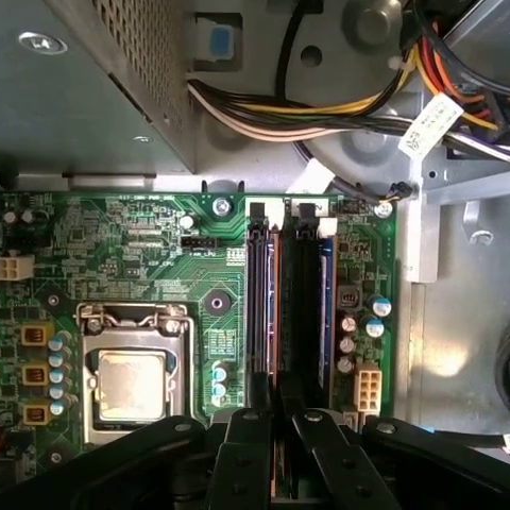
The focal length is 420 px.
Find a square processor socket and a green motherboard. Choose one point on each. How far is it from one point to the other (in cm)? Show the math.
Square processor socket: at (130, 393), depth ≈ 19.0 cm
Green motherboard: at (68, 319), depth ≈ 19.2 cm
Difference across the image ≈ 4.4 cm
Depth difference = 19.2 - 19.0 = 0.2 cm
Distance = sqrt(difference across the image^2 + depth difference^2) = sqrt(4.4^2 + 0.2^2) = 4.4 cm
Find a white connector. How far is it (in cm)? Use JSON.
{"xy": [10, 268], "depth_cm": 17.9}
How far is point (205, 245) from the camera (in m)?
0.187
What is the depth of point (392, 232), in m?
0.190
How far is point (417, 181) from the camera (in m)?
0.194
